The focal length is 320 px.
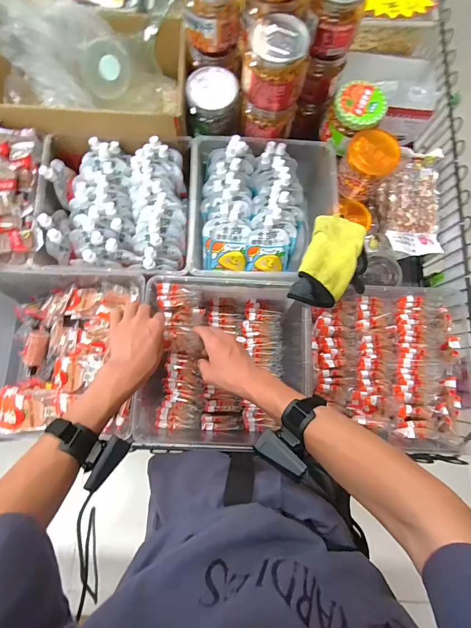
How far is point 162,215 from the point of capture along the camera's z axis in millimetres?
640

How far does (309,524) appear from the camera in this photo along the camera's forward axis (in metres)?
0.37

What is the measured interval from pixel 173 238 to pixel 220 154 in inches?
7.59

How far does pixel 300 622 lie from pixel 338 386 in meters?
0.42

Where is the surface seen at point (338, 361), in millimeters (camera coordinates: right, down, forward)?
(195, 89, 608)

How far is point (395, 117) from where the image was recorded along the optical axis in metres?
0.74

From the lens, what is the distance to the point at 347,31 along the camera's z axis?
1.891ft

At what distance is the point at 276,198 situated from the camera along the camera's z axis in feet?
2.13

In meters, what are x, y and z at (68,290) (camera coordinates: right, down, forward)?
(-0.336, -0.047, 0.648)

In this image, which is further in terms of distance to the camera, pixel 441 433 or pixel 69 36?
pixel 69 36

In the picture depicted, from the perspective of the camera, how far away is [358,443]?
13.54 inches

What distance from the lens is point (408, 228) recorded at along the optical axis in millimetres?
685

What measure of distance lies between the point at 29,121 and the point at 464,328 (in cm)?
92.1

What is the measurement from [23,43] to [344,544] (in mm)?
989

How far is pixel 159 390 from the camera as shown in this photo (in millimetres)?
620

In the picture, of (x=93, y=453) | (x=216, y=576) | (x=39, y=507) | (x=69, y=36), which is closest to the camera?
(x=216, y=576)

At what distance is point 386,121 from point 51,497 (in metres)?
0.95

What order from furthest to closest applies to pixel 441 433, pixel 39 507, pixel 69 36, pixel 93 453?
pixel 69 36 > pixel 441 433 > pixel 93 453 > pixel 39 507

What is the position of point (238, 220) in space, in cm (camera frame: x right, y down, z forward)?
(0.7, -20.2, 69.6)

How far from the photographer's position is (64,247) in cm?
61.7

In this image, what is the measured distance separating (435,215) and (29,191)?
815 millimetres

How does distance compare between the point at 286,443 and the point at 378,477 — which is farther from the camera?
the point at 286,443

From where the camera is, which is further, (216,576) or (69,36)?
(69,36)
